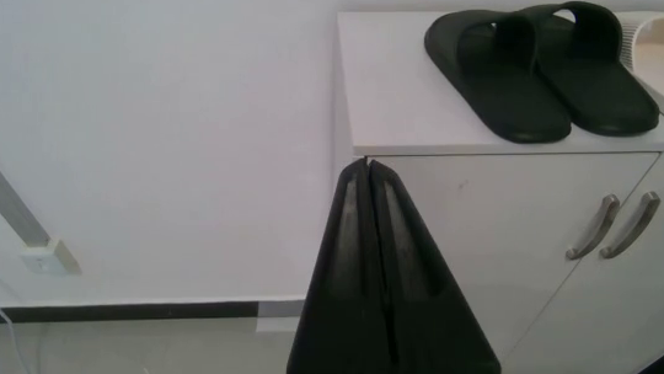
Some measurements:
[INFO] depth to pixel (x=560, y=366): 27.9 in
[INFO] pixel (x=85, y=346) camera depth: 40.0 in
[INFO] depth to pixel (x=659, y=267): 19.2 in
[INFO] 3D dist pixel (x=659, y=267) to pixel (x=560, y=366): 12.4 in
